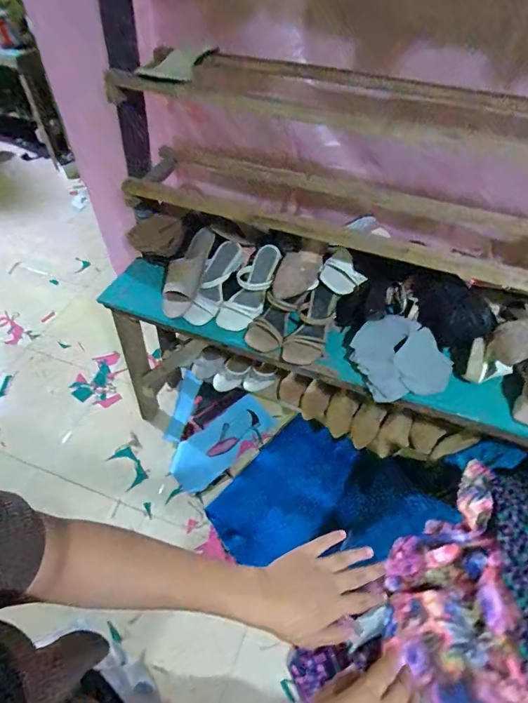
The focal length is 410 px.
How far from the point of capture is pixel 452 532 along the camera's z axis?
706mm

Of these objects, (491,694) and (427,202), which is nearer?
(491,694)

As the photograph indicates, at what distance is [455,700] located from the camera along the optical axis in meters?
0.517

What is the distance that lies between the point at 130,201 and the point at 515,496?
3.147ft

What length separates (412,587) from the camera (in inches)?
26.63

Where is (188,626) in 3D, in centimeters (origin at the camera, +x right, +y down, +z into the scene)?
(-19.4, 70.8, 106.6)

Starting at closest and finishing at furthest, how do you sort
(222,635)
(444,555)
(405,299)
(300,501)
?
(444,555)
(405,299)
(222,635)
(300,501)

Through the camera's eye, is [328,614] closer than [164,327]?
Yes

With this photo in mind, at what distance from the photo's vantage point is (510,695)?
481 millimetres

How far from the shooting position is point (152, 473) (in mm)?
1353

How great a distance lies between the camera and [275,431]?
1.455 meters

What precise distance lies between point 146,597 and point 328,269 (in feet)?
2.393

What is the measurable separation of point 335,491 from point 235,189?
2.930 ft

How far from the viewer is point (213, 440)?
4.521ft

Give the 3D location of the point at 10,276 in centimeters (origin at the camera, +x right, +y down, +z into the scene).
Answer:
(-119.2, -35.1, 194.5)

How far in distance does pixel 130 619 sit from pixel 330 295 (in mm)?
957

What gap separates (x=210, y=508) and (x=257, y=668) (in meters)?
0.414

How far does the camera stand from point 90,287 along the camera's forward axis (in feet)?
6.399

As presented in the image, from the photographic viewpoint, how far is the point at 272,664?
1.020 metres

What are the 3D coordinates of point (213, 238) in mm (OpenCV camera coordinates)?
(-126, -286, 1042)

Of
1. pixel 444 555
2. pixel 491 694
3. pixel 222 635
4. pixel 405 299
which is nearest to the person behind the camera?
pixel 491 694

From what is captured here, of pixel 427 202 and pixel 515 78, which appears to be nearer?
pixel 515 78

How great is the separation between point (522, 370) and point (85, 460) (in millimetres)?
1305
